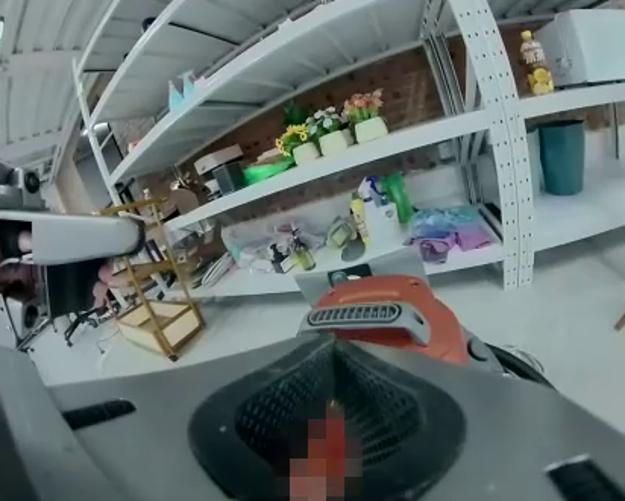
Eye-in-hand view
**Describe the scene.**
A wide-angle view shows a room with white metal shelving against a brick-patterned wall. The shelves hold potted flowers, bottles, folded cloths and other household items, with a wooden cart to the left. In the foreground are a dark gripper and an orange and grey object, and part of the image is pixelated.

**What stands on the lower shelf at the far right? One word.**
Bin

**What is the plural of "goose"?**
Geese

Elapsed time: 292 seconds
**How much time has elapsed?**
292 seconds

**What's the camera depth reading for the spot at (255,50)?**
22.0in.

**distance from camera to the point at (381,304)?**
9.1in.

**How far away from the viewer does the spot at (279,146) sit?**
35.9in.

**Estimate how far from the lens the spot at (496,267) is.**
29.4in.

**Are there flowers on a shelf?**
Yes, there are potted flowers on a shelf.

